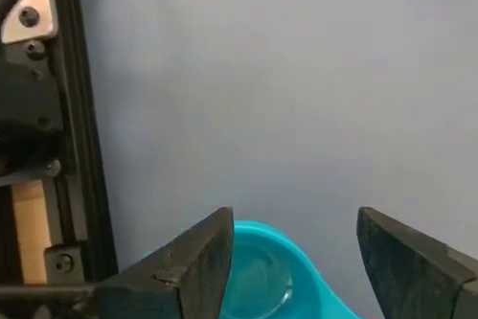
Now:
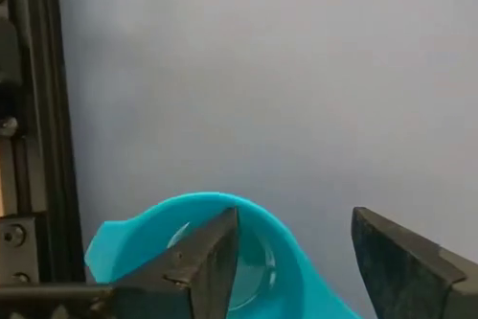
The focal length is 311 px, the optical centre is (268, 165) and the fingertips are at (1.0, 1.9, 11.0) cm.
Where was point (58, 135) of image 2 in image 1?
[93, 170]
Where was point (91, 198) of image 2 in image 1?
[123, 225]
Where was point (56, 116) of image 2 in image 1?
[91, 153]
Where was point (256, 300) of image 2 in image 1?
[275, 313]
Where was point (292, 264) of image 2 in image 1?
[309, 281]
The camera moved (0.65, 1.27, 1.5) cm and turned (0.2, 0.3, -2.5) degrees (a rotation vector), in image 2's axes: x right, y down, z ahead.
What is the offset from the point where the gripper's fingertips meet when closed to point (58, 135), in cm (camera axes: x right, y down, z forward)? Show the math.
In image 1: (93, 170)
Lens distortion: small
With the camera's turn undone = (93, 170) rotated by (-0.2, -0.3, 2.5) degrees = (91, 163)
Shift in x = 91 - 58 = 33 px
Pixels from centre = 91 - 268 = -177 px
Depth = (focal length · move right - pixels from centre · move ahead) / shift = (311 · 0.65 - (-177) · 1.5) / 33 = (202.15 - (-265.5)) / 33 = 467.65 / 33 = 14.2 cm
Right of the camera = (x - centre x) · depth / focal length = (58 - 268) · 14.2 / 311 = -9.6 cm
Down from the camera = (y - centre y) · depth / focal length = (135 - 165) · 14.2 / 311 = -1.4 cm
From the fingertips = (right, down, depth) - fingertips = (-9.6, -1.4, 14.2) - (1.0, 1.9, 11.0) = (-10.6, -3.3, 3.2) cm
Would the fingertips close on that exact spot? no
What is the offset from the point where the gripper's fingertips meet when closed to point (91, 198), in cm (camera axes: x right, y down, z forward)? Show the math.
In image 1: (123, 225)
Lens distortion: small
With the camera's turn undone = (123, 225) rotated by (-0.2, -0.3, 2.5) degrees = (118, 220)
Shift in x = 118 - 91 = 27 px
Pixels from centre = 118 - 268 = -150 px
Depth = (focal length · move right - pixels from centre · move ahead) / shift = (311 · 0.65 - (-150) · 1.5) / 27 = (202.15 - (-225)) / 27 = 427.15 / 27 = 15.8 cm
Right of the camera = (x - centre x) · depth / focal length = (91 - 268) · 15.8 / 311 = -9.0 cm
Down from the camera = (y - centre y) · depth / focal length = (198 - 165) · 15.8 / 311 = 1.7 cm
From the fingertips = (right, down, depth) - fingertips = (-9.0, 1.7, 15.8) - (1.0, 1.9, 11.0) = (-10.0, -0.2, 4.8) cm
Would the fingertips close on that exact spot? no
